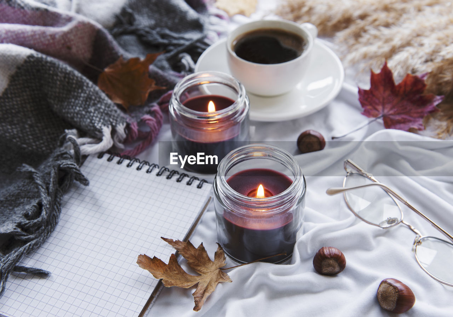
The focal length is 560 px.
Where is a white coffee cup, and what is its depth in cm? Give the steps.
Position in the image: (271, 72)
Opposite edges: (234, 76), (317, 34)
Span in the image = sqrt((317 - 234)**2 + (76 - 34)**2) = 93 px
Actual span ~ 8.5 cm
Depth = focal length * actual span / span in the image = 560 * 8.5 / 93 = 51.2 cm
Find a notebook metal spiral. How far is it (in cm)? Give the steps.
Position in the image: (152, 168)
Opposite edges: (100, 153), (207, 182)
Span in the image = sqrt((207 - 100)**2 + (182 - 153)**2) = 111 px
Actual span ~ 9.5 cm
Depth = focal length * actual span / span in the image = 560 * 9.5 / 111 = 47.9 cm
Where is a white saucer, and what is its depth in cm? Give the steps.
Position in the image: (295, 99)
Opposite edges: (196, 70), (339, 91)
Span in the image = sqrt((339 - 196)**2 + (91 - 70)**2) = 145 px
Actual span ~ 13.7 cm
Depth = focal length * actual span / span in the image = 560 * 13.7 / 145 = 52.9 cm
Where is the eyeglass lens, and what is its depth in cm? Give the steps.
Position in the image: (372, 202)
Opposite edges: (344, 181), (397, 223)
Span in the image = sqrt((397 - 344)**2 + (223 - 181)**2) = 68 px
Actual span ~ 5.5 cm
Depth = focal length * actual span / span in the image = 560 * 5.5 / 68 = 45.3 cm
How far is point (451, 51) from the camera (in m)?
0.51
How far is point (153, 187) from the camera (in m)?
0.47
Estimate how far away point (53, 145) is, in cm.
49.6
